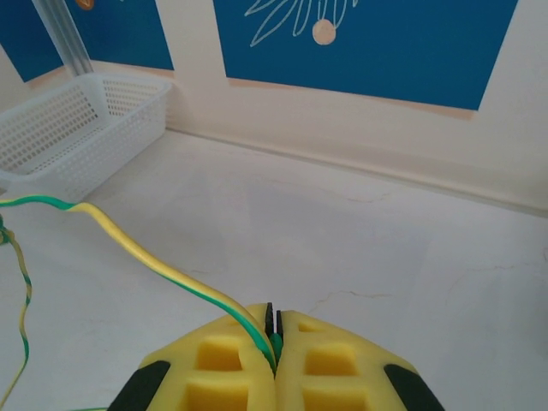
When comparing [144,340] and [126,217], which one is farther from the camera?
[126,217]

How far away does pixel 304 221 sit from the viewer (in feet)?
1.668

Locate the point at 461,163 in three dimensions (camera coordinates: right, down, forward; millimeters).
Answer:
(293, -64, 516)

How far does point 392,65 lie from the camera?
0.473 m

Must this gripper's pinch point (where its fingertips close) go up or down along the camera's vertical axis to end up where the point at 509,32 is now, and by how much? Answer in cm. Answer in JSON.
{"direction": "up", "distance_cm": 23.6}

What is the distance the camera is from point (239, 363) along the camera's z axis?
7.1 cm

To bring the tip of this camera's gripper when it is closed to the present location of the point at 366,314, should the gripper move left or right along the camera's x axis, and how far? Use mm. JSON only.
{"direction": "right", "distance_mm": 109}

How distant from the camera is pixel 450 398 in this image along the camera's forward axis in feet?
1.048

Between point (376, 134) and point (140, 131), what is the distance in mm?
433

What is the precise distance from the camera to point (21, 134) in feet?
2.151

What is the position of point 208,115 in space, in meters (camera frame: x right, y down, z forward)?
(-0.132, -0.188, 0.698)

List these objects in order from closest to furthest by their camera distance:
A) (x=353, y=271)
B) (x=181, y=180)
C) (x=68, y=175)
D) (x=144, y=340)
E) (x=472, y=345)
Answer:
(x=472, y=345), (x=144, y=340), (x=353, y=271), (x=68, y=175), (x=181, y=180)

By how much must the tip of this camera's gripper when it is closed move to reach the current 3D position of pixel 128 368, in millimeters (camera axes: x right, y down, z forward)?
(-159, 146, 272)

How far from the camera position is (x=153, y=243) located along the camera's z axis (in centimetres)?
49.9

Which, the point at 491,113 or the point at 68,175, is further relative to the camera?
the point at 68,175

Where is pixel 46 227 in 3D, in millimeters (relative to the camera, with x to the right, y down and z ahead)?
(-368, 36, 544)

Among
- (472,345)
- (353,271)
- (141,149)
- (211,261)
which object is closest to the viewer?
(472,345)

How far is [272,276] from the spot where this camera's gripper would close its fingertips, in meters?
0.351

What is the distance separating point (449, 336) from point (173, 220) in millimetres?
406

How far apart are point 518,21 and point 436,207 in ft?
0.815

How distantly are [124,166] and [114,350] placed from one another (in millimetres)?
380

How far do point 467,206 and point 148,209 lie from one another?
501mm

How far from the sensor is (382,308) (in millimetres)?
393

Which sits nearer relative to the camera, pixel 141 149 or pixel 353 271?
pixel 353 271

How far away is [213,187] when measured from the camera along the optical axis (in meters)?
0.584

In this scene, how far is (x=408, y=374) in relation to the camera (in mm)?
61

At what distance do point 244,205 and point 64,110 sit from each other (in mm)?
485
